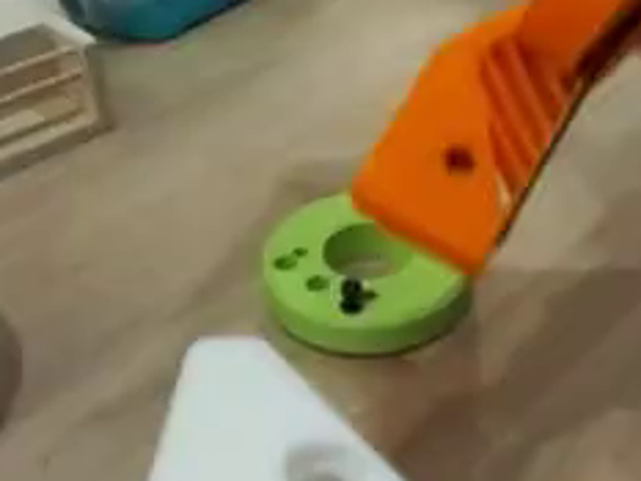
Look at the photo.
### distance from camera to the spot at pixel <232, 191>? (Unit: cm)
The depth is 49.5 centimeters.

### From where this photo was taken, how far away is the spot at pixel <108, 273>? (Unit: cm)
Around 45.2 centimeters.

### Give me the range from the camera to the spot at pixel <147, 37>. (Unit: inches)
It's 24.2 inches away.

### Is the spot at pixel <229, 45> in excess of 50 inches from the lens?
No

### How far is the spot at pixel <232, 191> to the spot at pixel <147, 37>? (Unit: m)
Somewhere around 0.166 meters.

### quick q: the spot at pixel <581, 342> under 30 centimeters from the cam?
No

